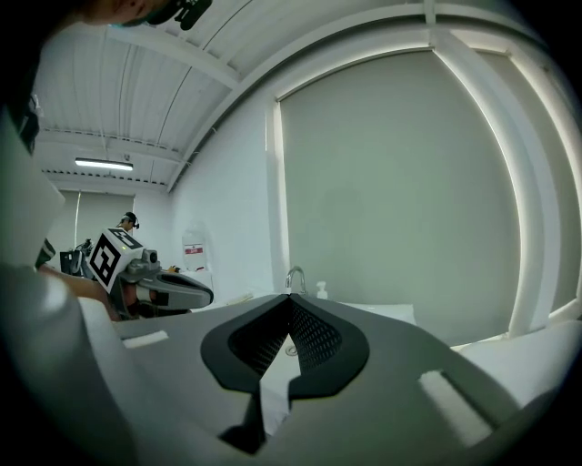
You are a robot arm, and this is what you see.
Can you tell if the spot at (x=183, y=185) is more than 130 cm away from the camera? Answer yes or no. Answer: Yes
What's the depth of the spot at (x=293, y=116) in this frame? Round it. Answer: Approximately 100 cm
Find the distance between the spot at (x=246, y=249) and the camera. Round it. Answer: Approximately 101 cm
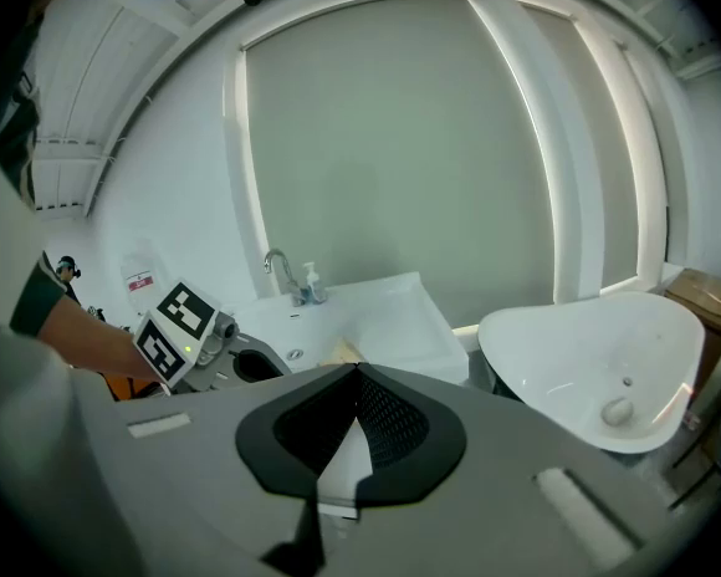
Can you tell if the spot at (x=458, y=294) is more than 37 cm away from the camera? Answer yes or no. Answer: Yes
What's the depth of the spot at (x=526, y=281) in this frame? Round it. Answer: Approximately 80 cm
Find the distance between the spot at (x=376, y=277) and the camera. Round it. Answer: Approximately 93 cm
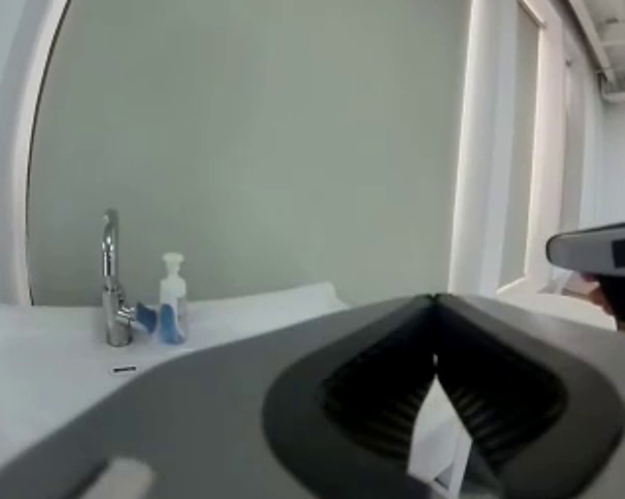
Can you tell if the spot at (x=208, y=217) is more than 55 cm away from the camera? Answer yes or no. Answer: Yes
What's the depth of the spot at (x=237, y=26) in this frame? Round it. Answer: Approximately 69 cm
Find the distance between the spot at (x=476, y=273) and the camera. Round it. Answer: Approximately 131 cm
